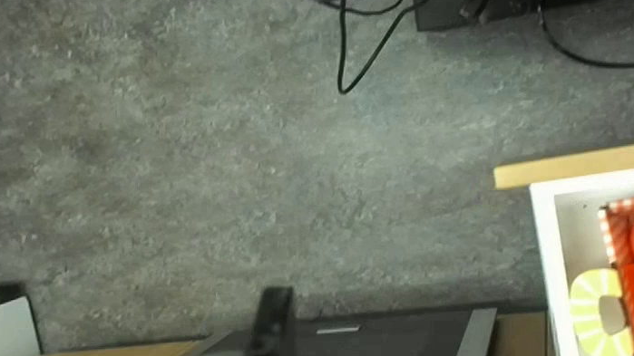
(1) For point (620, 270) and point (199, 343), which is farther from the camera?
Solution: Point (199, 343)
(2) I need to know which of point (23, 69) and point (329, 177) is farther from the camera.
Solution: Point (23, 69)
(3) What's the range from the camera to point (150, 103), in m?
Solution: About 1.68 m
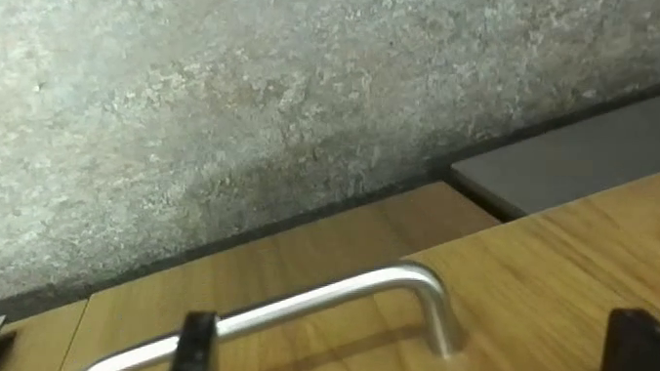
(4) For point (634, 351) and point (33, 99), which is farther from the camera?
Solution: Point (33, 99)
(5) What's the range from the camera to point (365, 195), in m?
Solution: About 1.03 m
